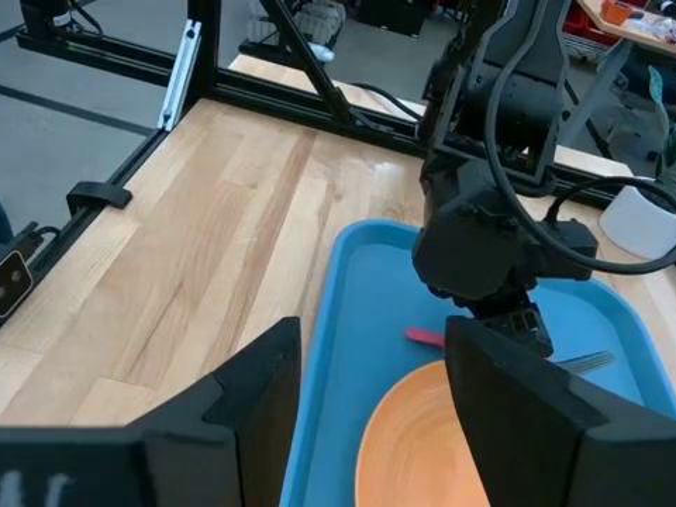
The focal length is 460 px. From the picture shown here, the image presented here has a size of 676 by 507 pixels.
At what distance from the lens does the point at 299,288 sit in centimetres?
44.1

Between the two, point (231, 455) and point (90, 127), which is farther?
point (90, 127)

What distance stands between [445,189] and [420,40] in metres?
3.597

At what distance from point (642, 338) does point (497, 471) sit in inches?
19.00

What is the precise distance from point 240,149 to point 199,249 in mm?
188

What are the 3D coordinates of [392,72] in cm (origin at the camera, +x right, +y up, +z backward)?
(34.1, 114.6, -290.4)

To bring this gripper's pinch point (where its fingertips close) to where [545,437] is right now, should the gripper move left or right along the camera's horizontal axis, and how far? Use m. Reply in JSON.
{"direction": "right", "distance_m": 0.022}

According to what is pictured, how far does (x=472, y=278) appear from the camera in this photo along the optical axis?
281 millimetres

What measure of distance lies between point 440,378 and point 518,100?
8.57 inches

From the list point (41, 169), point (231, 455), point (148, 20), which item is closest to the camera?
point (231, 455)

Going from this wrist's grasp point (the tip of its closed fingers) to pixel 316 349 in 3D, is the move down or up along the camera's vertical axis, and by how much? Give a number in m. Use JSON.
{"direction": "down", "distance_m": 0.059}

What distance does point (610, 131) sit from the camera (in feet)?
9.365

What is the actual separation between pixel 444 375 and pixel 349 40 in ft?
10.439

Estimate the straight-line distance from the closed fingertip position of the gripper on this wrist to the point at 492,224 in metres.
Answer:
0.179

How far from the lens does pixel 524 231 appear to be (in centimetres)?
26.9

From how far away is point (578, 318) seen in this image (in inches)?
19.60

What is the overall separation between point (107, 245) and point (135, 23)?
9.209 ft

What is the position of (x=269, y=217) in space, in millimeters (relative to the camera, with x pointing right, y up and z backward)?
(-76, 39, -503)

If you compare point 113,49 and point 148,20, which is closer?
point 113,49

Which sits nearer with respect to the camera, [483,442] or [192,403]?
[192,403]

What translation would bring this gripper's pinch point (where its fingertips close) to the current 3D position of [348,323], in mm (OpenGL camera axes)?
(1, -45, -315)

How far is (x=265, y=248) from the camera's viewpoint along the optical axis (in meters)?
0.468

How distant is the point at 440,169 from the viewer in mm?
305

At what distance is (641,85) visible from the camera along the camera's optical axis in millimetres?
2542

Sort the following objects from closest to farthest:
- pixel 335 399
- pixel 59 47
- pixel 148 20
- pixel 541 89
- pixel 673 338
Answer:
pixel 541 89 < pixel 335 399 < pixel 673 338 < pixel 59 47 < pixel 148 20

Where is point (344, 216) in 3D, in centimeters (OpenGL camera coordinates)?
(0.7, 4.3, -53.5)

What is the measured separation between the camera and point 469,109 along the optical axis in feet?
0.993
